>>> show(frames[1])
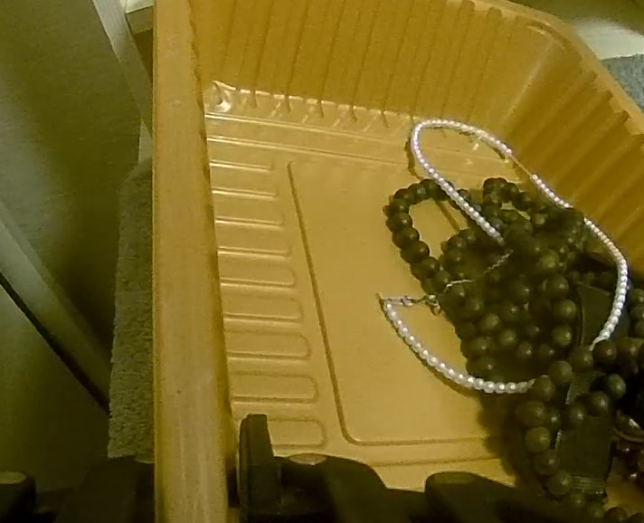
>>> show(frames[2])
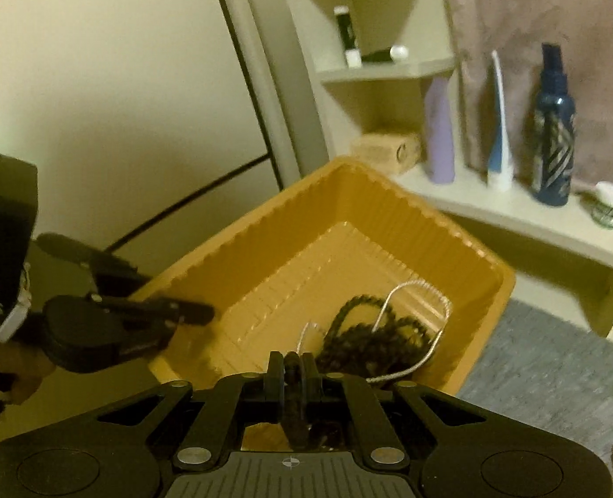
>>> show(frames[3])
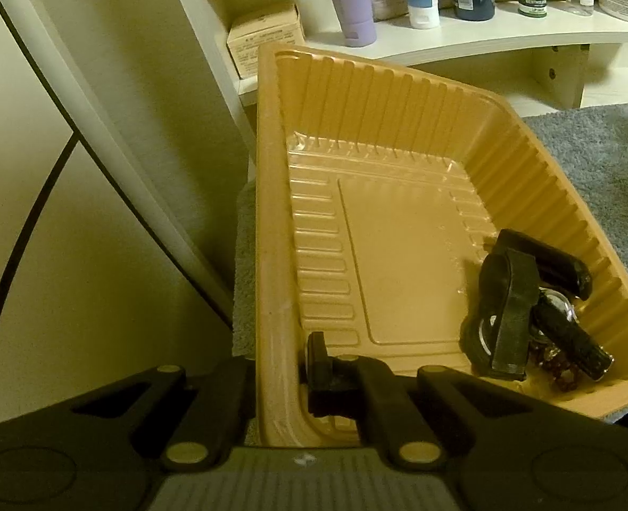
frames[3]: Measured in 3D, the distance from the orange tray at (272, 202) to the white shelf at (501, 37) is 258 millimetres.
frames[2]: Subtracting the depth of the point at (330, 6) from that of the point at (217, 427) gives -233 millimetres.
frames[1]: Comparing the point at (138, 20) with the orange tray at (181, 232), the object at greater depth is the point at (138, 20).
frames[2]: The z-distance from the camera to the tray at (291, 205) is 287 millimetres.
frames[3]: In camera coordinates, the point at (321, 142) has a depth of 285 millimetres.
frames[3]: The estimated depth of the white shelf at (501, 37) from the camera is 268 millimetres.
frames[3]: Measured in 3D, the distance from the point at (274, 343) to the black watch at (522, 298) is 144 millimetres.
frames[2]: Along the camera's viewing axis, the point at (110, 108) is 326 millimetres out.
